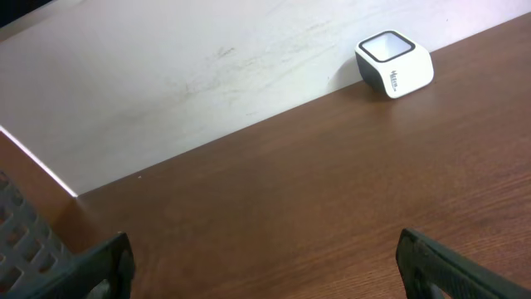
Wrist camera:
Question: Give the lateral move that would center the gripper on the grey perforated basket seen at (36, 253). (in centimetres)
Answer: left by 26.1

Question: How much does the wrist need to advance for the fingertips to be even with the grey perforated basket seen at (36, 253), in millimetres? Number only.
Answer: 149

